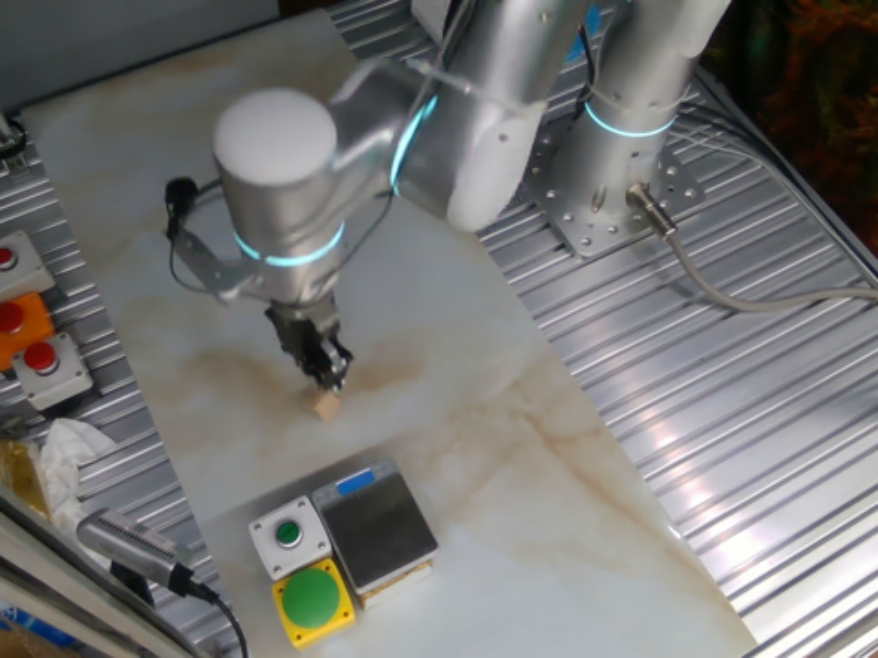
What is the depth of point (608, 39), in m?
1.012
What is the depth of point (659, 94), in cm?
102.0
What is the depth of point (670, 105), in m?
1.051
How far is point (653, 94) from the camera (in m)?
1.019
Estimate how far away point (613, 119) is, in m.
1.069
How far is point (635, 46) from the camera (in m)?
0.973
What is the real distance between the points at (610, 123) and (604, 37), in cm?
10.7
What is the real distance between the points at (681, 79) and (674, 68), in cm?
3.4
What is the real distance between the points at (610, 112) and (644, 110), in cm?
4.3
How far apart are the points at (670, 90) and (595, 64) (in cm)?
9.7
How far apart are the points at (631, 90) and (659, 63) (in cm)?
5.2
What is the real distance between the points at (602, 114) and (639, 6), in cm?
16.8
